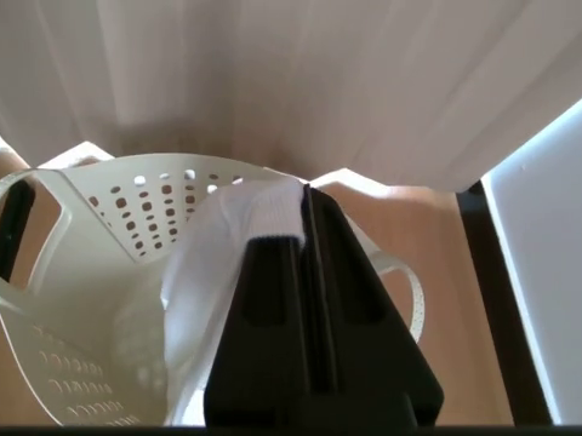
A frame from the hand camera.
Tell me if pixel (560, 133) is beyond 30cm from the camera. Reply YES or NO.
YES
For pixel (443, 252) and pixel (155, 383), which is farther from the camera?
pixel (443, 252)
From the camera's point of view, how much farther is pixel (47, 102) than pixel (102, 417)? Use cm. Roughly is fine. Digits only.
16
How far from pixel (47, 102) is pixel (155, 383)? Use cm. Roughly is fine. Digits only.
49
